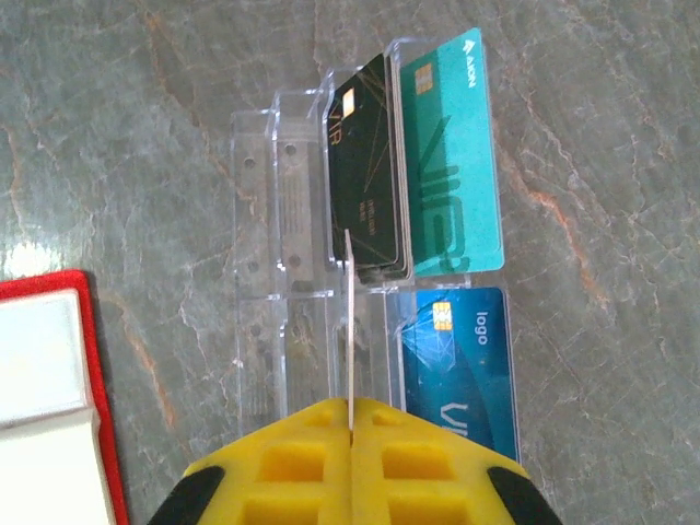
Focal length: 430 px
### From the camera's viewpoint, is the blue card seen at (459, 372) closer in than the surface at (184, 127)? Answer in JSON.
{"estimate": true}

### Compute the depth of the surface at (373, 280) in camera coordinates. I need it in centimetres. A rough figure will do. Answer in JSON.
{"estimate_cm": 18}

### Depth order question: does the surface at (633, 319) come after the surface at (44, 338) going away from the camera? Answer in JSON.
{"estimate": true}

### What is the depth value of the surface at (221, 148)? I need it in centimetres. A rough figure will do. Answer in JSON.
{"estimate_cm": 25}

